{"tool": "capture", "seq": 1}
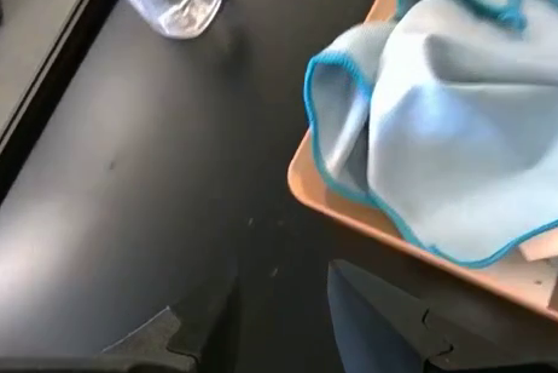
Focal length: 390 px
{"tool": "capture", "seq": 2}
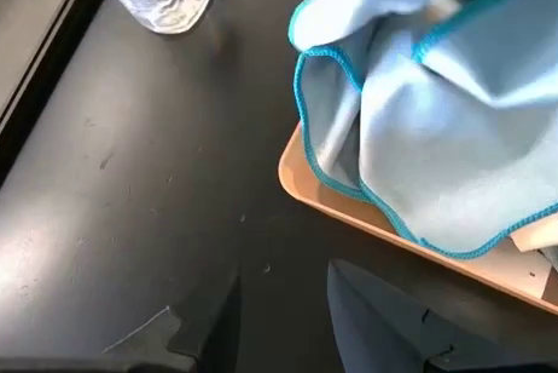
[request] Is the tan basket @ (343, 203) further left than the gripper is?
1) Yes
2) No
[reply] 2
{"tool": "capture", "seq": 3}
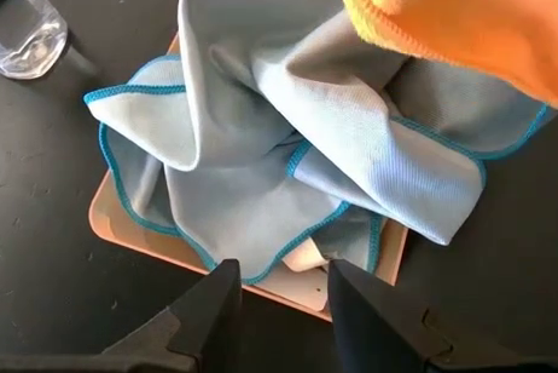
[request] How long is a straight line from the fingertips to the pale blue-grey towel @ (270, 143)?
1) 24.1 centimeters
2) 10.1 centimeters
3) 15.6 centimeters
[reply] 2
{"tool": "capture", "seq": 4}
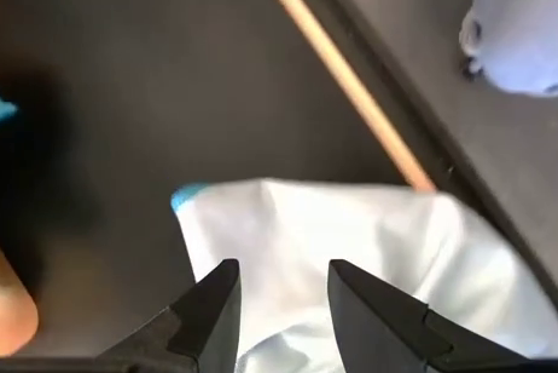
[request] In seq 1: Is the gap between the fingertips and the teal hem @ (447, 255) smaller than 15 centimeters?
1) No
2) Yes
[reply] 2
